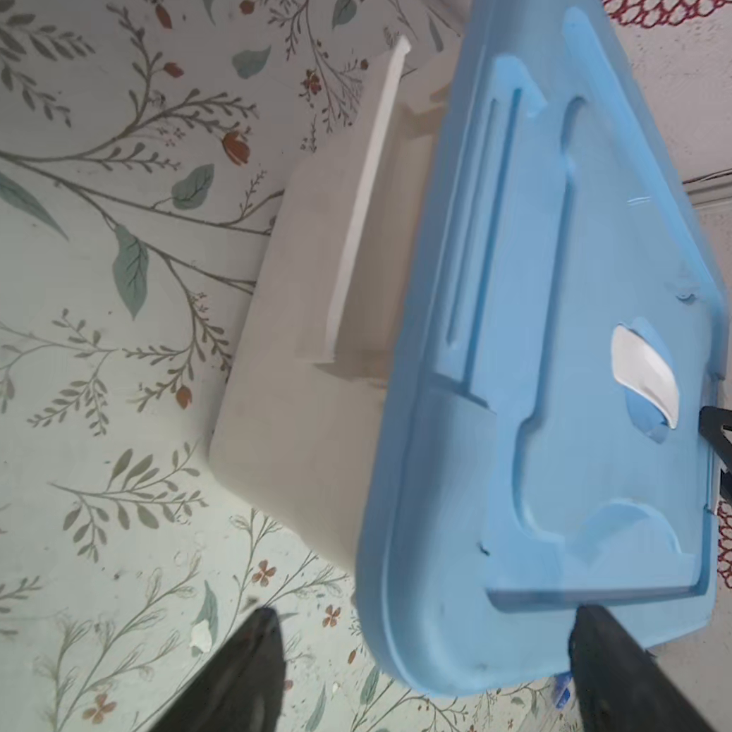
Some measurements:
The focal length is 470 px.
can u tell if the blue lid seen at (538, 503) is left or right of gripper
Right
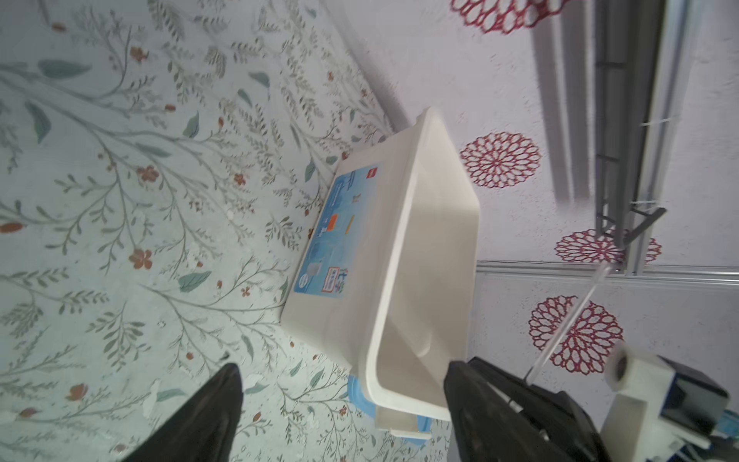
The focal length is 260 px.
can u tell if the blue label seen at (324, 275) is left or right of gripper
Left
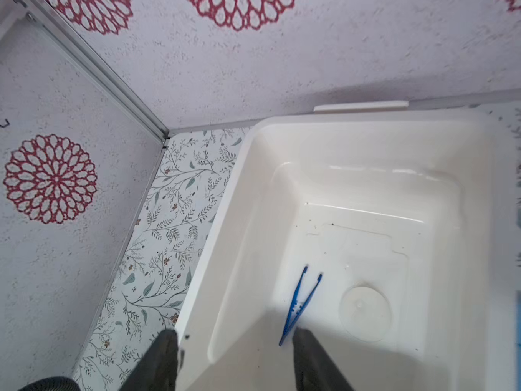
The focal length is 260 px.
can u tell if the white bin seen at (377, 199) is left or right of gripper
Right
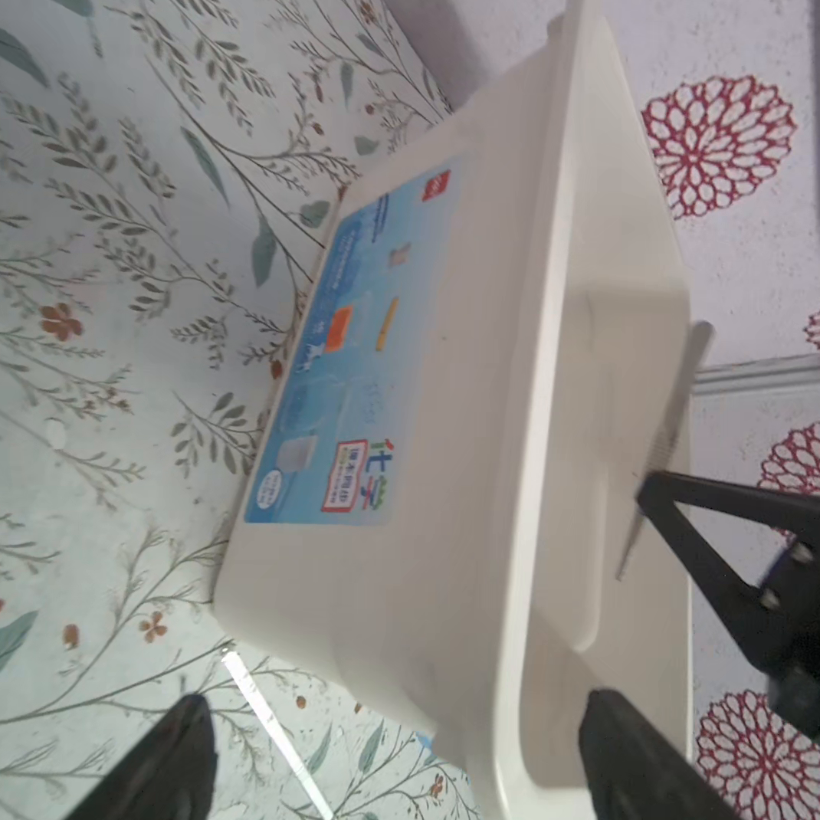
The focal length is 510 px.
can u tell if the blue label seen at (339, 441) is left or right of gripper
Left
